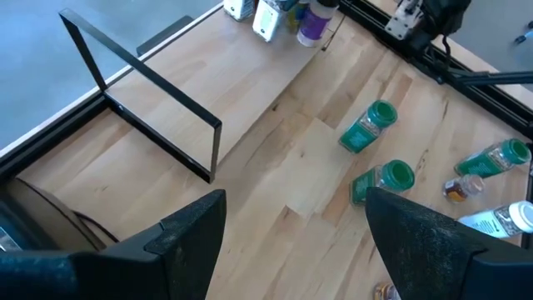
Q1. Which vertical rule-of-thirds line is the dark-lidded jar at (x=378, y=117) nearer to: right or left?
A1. Right.

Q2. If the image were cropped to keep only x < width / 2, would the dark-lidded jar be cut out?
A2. Yes.

